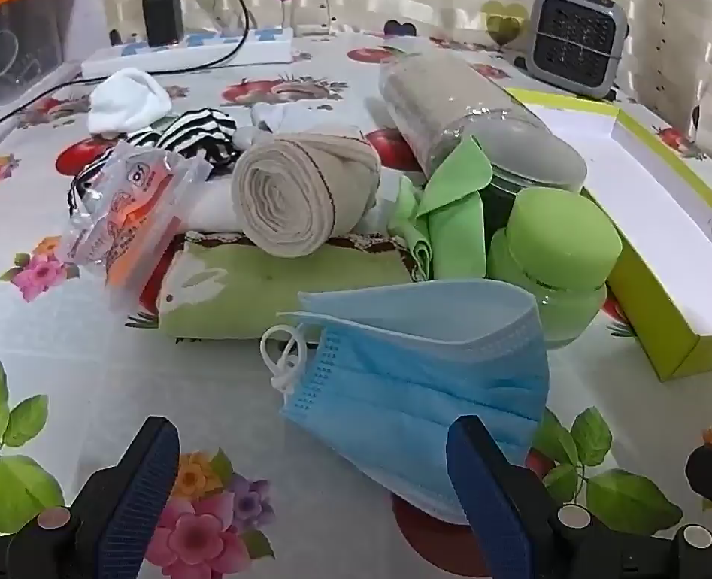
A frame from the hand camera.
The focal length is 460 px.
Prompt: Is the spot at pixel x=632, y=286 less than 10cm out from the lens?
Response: Nope

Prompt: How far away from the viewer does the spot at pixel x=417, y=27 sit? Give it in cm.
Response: The camera is 57.8cm from the spot at pixel x=417, y=27.

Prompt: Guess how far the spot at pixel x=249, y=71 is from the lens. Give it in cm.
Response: Approximately 44.8cm.

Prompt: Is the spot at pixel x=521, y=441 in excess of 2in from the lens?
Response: Yep

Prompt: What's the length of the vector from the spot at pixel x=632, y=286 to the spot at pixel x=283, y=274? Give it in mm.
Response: About 180mm.

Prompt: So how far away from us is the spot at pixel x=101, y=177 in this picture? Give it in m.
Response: I'd say 0.221m.

